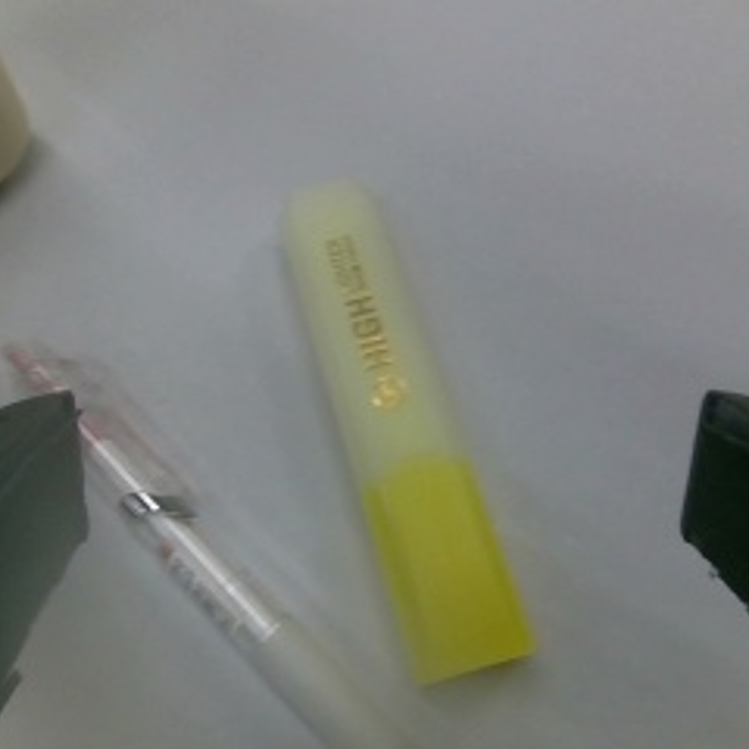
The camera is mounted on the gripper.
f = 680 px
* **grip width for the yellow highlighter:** 2.3 cm
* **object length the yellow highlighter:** 11.4 cm
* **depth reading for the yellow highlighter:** 12.5 cm
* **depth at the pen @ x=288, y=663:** 13.2 cm
